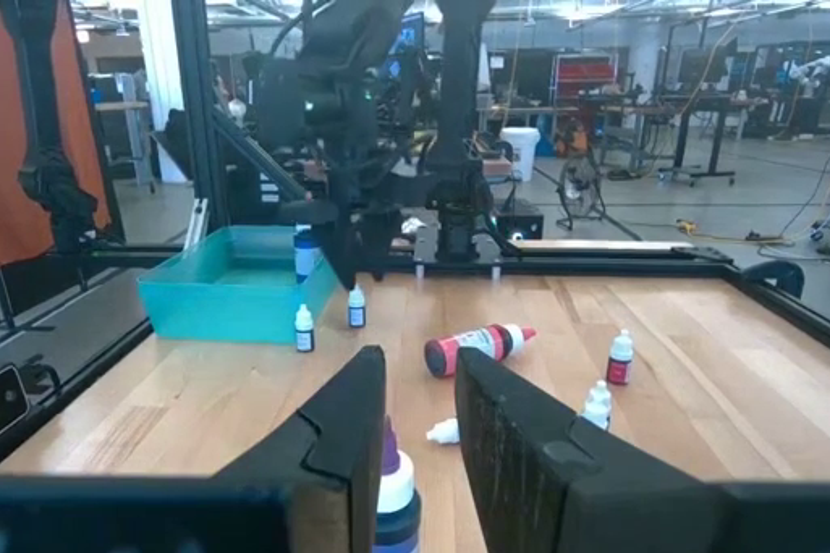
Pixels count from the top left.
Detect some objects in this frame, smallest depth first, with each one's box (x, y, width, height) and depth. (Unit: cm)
- red bottle: [605, 330, 29, 55], 46.6 cm
- teal plastic bin: [138, 226, 199, 118], 53.1 cm
- small white dropper bottle: [294, 304, 21, 48], 53.2 cm

